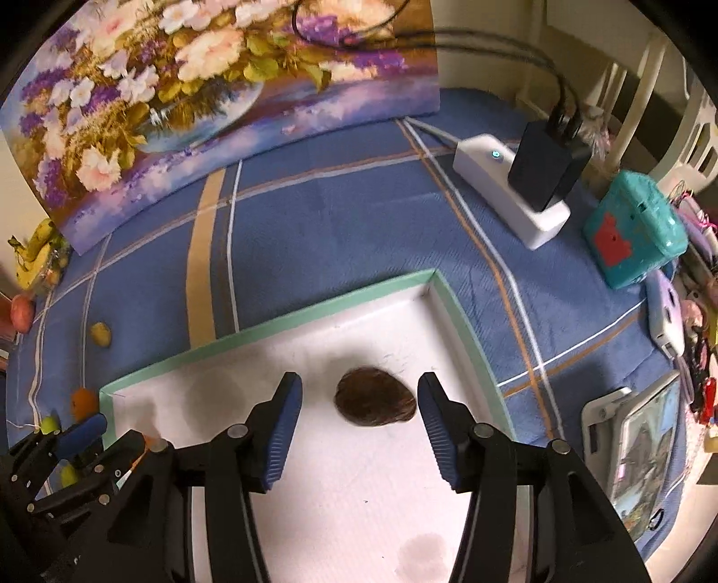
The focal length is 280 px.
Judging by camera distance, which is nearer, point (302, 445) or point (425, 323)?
point (302, 445)

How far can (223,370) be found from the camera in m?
0.177

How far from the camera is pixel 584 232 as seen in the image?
18.3 cm

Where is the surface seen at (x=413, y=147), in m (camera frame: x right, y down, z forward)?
(0.057, -0.165, 0.245)

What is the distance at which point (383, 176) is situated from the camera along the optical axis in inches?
9.03

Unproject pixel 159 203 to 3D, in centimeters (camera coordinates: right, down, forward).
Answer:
(-25.6, -13.4, 26.8)

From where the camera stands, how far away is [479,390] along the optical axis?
14.4 cm

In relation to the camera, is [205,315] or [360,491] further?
[205,315]

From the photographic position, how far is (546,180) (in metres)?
0.141

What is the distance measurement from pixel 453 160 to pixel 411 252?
4.99 inches

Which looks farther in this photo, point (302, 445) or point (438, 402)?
point (302, 445)

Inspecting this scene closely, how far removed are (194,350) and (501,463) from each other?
175 millimetres

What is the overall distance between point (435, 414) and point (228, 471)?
69 millimetres

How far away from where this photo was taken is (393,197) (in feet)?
0.713

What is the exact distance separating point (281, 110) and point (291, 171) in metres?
0.080

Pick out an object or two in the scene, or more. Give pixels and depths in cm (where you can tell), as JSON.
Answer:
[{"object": "brown wrinkled fruit", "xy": [375, 402], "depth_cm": 13.4}, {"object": "black plug", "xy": [516, 189], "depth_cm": 17.4}, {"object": "teal box", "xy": [635, 229]}]

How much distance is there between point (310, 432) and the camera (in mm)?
156

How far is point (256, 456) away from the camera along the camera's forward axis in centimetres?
6.7
